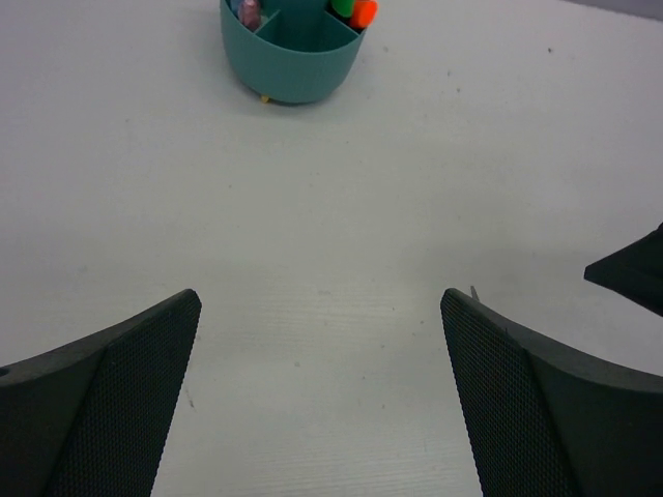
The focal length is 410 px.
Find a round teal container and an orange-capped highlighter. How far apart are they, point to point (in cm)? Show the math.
Round teal container: pixel (297, 57), depth ~ 37.4 cm
Orange-capped highlighter: pixel (359, 16), depth ~ 38.7 cm
Difference in the image plane ~ 7.5 cm
Depth difference = 38.7 - 37.4 = 1.3 cm
Total distance = sqrt(difference in the image plane**2 + depth difference**2) = sqrt(7.5**2 + 1.3**2) = 7.6 cm
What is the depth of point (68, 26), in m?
0.42
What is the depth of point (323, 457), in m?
0.36
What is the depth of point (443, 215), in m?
0.46
